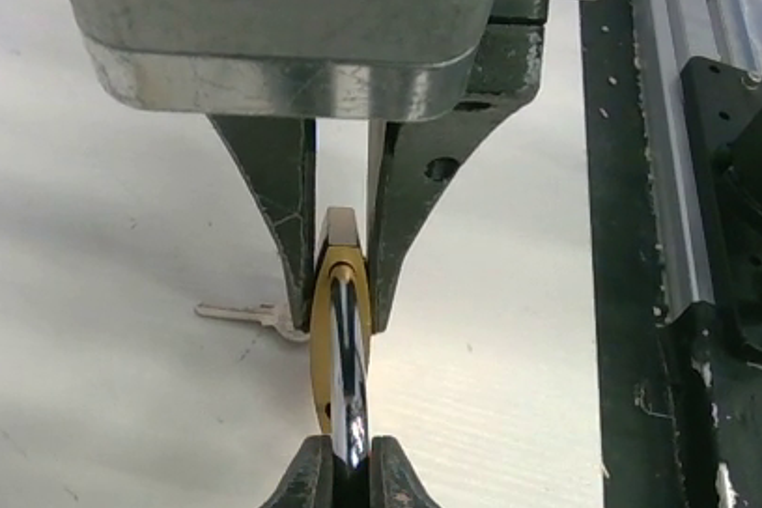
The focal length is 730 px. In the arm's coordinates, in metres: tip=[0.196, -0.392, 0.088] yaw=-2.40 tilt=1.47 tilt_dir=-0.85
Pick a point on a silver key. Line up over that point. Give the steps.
Silver key: pixel (271, 316)
Going straight down, the gripper lands at: (353, 451)
Error right in the image ~ -0.015 m
Error up in the image ~ 0.086 m
Image right, in the arm's axes = (cos(yaw), sin(yaw)) = (cos(-2.40), sin(-2.40)) = (-0.737, -0.675)
Image up, in the arm's axes = (-sin(yaw), cos(yaw)) = (0.675, -0.737)
Move = error right * image right + error up * image up = -0.015 * (-0.737, -0.675) + 0.086 * (0.675, -0.737) = (0.069, -0.053) m
Goal = tip + move = (0.196, -0.392) + (0.069, -0.053) = (0.265, -0.445) m
Distance to move = sqrt(0.069**2 + (-0.053)**2) = 0.087 m
Already lined up (within 0.02 m)? 0.087 >= 0.02, so no
